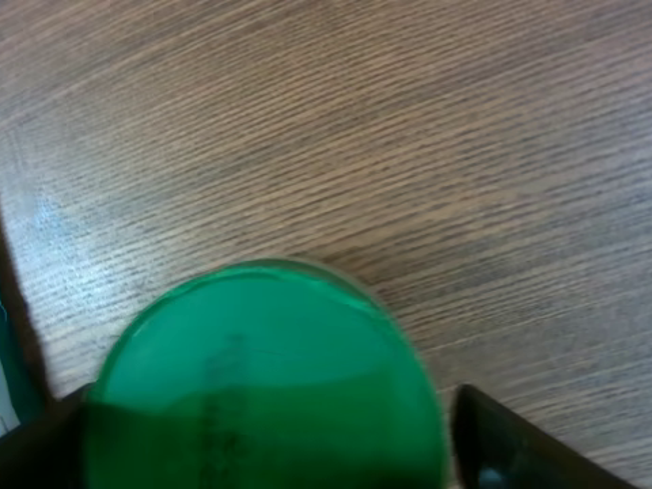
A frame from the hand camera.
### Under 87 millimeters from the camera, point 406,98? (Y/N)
N

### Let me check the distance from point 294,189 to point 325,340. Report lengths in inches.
3.6 inches

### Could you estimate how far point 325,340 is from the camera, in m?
0.078 meters

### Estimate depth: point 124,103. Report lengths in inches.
6.4 inches

